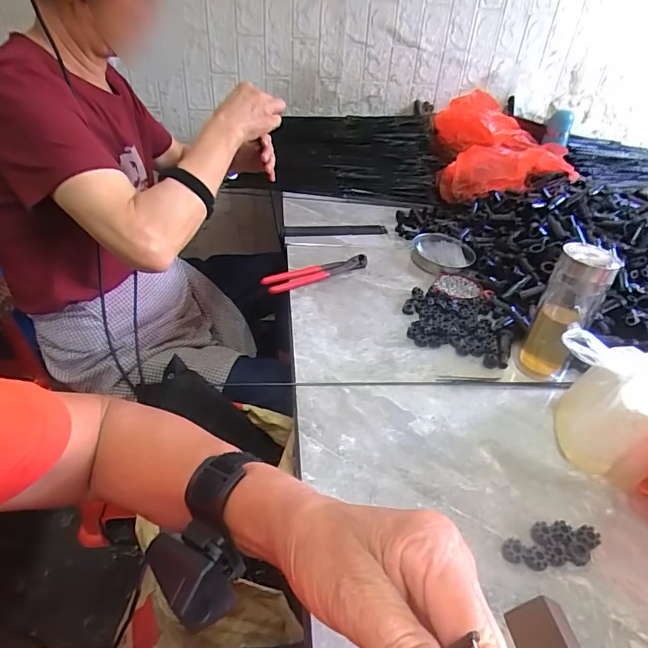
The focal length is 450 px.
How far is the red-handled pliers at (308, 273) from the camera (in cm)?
77.4
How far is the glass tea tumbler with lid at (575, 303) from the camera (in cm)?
57.8
